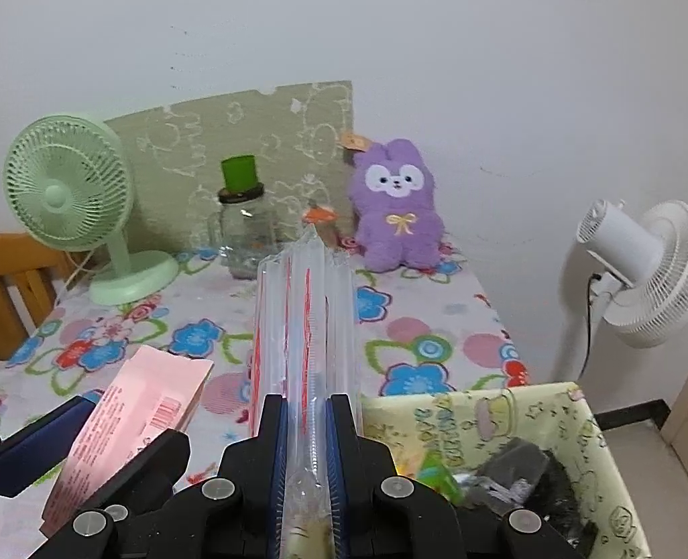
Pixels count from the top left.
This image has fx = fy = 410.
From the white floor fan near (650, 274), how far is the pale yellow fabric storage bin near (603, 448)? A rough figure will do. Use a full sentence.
The distance from the white floor fan near (650, 274) to the pale yellow fabric storage bin near (603, 448) is 21 inches.
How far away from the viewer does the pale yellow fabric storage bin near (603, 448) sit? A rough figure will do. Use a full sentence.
Along the camera's viewing axis, the pale yellow fabric storage bin near (603, 448) is 8 inches out.
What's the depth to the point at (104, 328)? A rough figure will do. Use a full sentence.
From where the picture was taken, the point at (104, 328) is about 21 inches away.
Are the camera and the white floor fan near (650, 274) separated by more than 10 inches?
yes
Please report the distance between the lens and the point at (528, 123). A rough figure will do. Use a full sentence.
Looking through the camera, the point at (528, 123) is about 26 inches away.
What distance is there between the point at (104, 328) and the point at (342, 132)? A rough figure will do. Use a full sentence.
distance from the point at (104, 328) to the point at (342, 132) is roughly 20 inches
